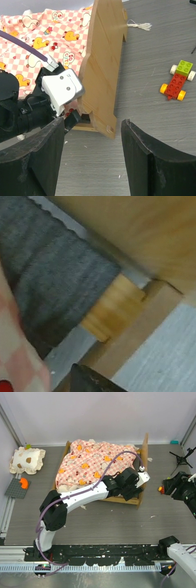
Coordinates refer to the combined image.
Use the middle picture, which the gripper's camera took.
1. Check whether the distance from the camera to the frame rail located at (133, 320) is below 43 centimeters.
yes
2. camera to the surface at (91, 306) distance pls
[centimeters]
18.4
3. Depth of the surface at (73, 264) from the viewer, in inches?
7.2
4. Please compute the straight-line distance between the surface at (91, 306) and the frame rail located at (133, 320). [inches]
0.8
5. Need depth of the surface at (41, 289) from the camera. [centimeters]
18.5
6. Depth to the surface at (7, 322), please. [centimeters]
15.0
